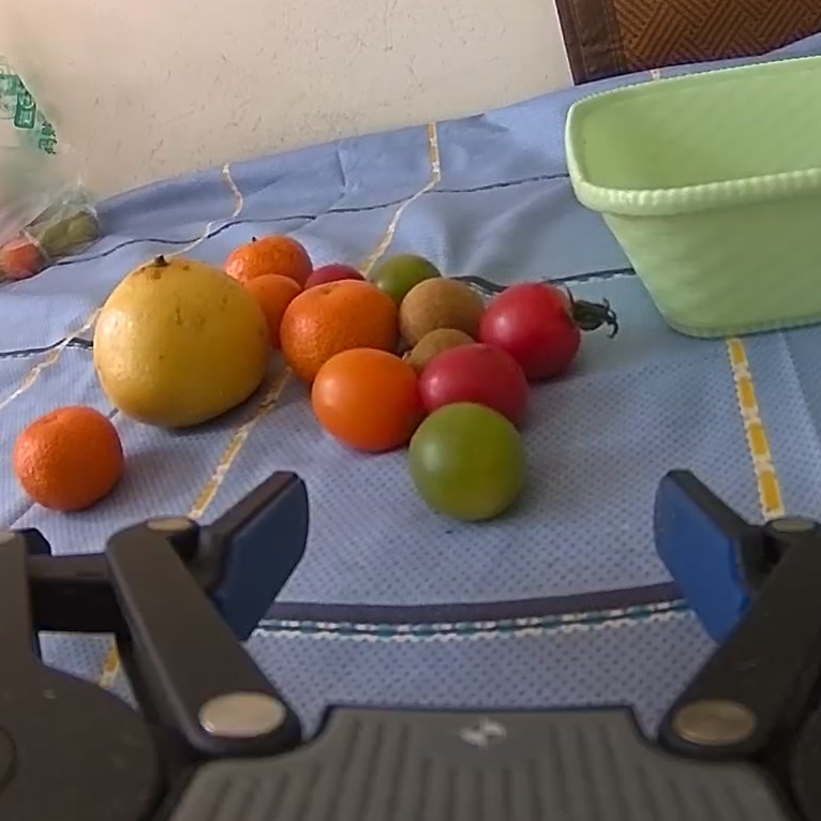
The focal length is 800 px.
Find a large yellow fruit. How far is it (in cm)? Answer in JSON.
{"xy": [182, 338], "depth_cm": 24.9}
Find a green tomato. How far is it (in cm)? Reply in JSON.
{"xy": [468, 453], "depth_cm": 18.7}
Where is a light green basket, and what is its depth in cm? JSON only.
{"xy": [777, 192], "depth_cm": 19.6}
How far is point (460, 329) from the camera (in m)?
0.259
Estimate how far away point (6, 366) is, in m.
0.367
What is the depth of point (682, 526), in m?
0.113
